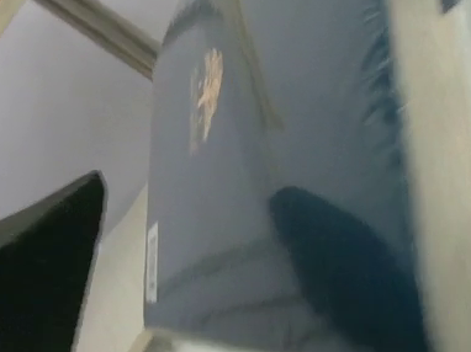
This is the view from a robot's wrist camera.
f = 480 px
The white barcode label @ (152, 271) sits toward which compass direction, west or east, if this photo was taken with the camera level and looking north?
West
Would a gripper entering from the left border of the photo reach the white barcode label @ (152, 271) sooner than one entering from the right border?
Yes
